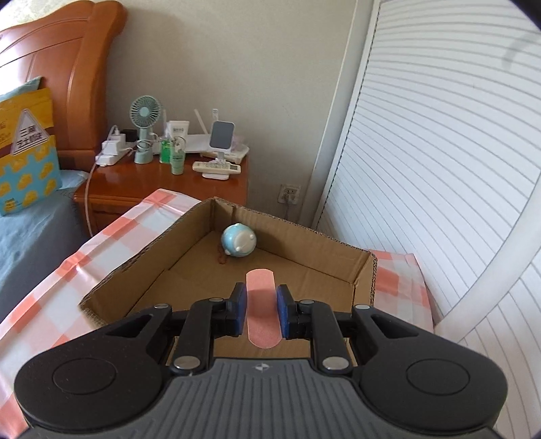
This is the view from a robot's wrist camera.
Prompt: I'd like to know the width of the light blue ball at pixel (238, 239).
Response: 0.046 m

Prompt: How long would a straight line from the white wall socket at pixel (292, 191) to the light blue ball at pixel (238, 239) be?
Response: 0.743 m

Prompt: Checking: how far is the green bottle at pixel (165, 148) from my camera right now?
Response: 0.672 m

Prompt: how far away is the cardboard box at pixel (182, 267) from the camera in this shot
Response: 0.322 m

